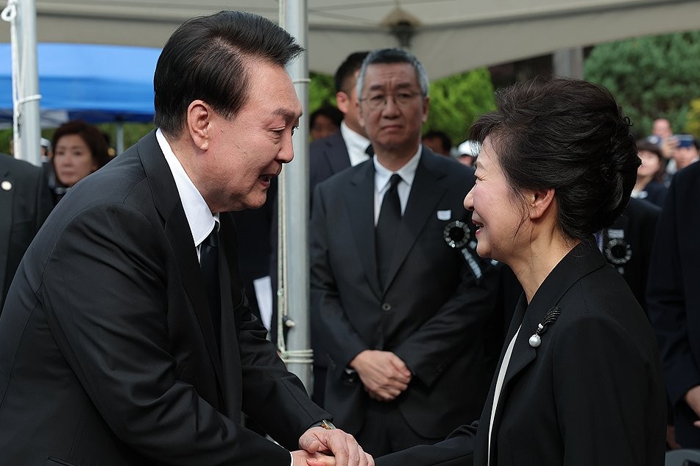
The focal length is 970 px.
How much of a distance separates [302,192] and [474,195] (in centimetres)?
117

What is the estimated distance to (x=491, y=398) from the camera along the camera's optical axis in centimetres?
242

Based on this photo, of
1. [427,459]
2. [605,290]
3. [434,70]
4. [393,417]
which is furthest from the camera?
[434,70]

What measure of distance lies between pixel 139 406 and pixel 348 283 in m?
2.15

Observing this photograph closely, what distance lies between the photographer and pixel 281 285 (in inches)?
142

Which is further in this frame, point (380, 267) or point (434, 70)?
point (434, 70)

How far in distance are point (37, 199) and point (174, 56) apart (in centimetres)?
191

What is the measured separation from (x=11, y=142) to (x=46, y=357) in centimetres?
1431

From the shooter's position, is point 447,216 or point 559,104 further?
point 447,216

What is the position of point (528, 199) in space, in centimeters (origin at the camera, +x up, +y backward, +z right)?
(8, -237, 44)

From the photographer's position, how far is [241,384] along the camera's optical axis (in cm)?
268

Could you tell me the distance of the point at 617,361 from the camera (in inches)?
81.2

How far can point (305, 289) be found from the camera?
359 cm

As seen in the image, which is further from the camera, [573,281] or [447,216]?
[447,216]

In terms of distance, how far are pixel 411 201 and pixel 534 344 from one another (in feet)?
6.99

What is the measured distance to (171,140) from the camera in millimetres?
2521

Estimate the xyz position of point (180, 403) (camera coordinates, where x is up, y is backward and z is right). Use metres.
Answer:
(-0.41, -2.29, -0.40)

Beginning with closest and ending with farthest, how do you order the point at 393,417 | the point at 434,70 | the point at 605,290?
the point at 605,290
the point at 393,417
the point at 434,70

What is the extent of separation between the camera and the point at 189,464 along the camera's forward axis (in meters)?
2.30

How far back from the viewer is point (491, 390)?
247cm

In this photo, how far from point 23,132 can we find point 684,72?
1127 inches

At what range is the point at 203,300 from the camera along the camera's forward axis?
7.96 feet

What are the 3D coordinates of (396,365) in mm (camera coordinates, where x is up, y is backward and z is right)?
(-555, -4031, 194)
